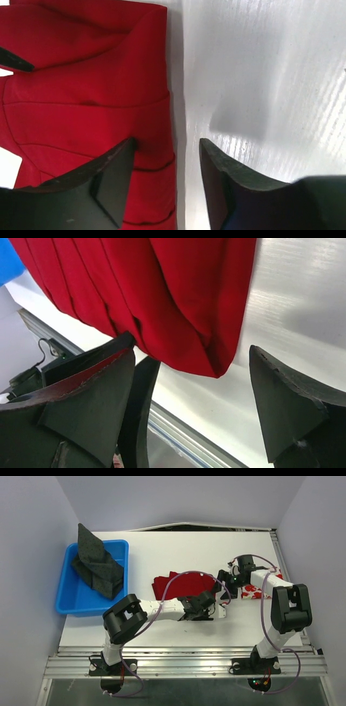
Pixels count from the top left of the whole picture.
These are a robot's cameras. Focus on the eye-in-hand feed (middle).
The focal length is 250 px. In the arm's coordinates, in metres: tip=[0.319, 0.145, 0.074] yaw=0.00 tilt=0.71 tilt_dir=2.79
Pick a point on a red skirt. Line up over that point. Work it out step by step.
Red skirt: pixel (155, 263)
Going straight down, the gripper lands at: (230, 317)
Gap right in the picture ≈ -0.042 m
Gap up in the picture ≈ 0.039 m
Picture right, in the arm's axes = (cos(yaw), sin(yaw)) = (cos(0.00), sin(0.00)) = (1.000, 0.000)
Picture up, in the arm's axes = (-sin(yaw), cos(yaw)) = (0.000, 1.000)
Move = gap right × picture right + gap up × picture up = -0.042 × (1.000, 0.000) + 0.039 × (0.000, 1.000) = (-0.042, 0.039) m
New position = tip + move = (0.319, 0.145) + (-0.042, 0.039) = (0.277, 0.184) m
Distance to move = √((-0.042)² + 0.039²) = 0.057 m
Lined up before moving (within 0.02 m)? 0.057 ≥ 0.02, so no
